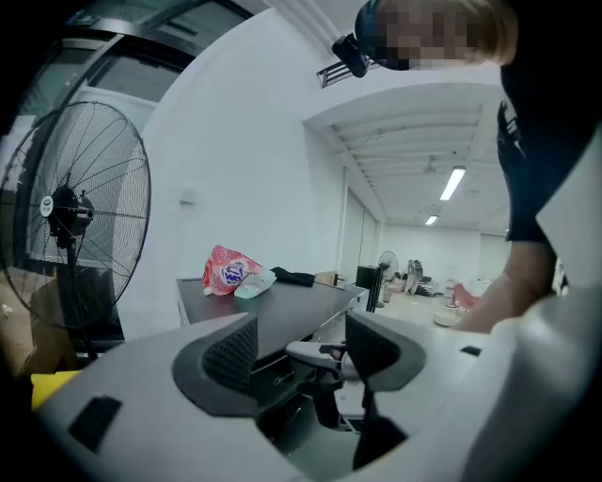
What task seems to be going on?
A gripper seems to be getting set up to pick up items from a table.

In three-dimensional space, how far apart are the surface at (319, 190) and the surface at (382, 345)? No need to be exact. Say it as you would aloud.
One hundred eighty centimetres

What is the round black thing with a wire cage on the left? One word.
Fan

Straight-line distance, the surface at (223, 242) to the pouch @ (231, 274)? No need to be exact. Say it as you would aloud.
Fifty-five centimetres

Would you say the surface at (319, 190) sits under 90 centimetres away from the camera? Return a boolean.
False

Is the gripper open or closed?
It's open

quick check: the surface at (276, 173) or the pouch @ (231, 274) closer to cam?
The pouch @ (231, 274)

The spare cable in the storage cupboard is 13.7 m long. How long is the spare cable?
13.7 m

